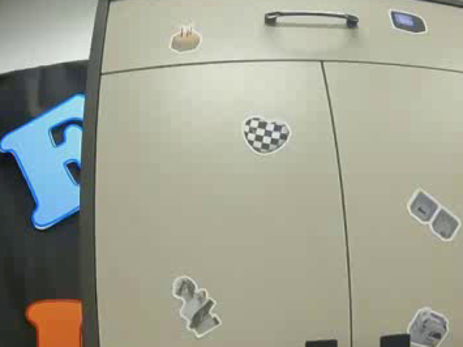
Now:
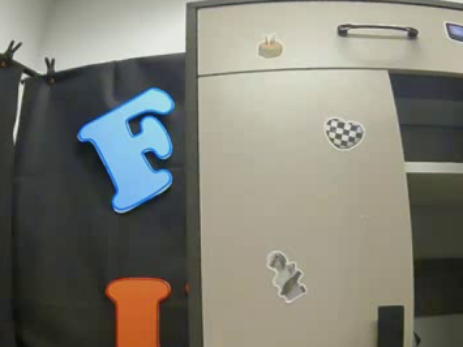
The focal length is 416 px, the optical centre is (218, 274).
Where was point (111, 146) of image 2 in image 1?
[32, 157]
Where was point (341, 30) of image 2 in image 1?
[268, 19]
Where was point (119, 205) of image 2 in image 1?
[39, 221]
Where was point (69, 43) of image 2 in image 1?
[3, 50]
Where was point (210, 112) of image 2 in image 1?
[112, 113]
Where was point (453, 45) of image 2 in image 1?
[398, 34]
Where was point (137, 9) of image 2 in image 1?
[76, 14]
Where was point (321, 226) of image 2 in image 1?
[237, 240]
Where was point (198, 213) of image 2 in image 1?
[94, 223]
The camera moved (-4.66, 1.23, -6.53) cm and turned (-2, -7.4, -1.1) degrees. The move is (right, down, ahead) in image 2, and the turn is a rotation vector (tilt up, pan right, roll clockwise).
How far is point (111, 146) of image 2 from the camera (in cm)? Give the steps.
Match in image 1: (32, 157)
Lens distortion: too large to triangulate
Estimated depth ≈ 97.2 cm
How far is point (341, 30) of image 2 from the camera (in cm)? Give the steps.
Match in image 1: (268, 19)
Lens distortion: too large to triangulate
Estimated depth ≈ 45.6 cm
